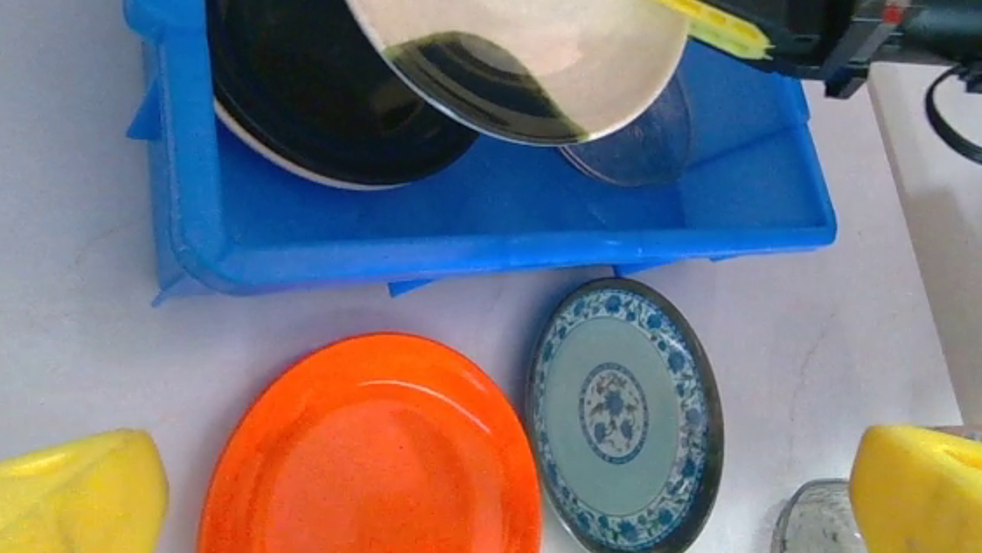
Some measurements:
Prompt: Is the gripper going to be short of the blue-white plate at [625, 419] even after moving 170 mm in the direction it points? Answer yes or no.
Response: Yes.

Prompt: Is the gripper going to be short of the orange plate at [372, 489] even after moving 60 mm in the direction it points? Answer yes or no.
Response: Yes.

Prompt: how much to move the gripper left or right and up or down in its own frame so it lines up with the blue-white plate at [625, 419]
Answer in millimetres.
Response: 70 to the right / 200 down

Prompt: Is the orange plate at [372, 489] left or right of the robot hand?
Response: left

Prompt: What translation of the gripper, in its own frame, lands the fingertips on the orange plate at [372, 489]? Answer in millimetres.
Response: 53 to the left / 153 down / 133 forward

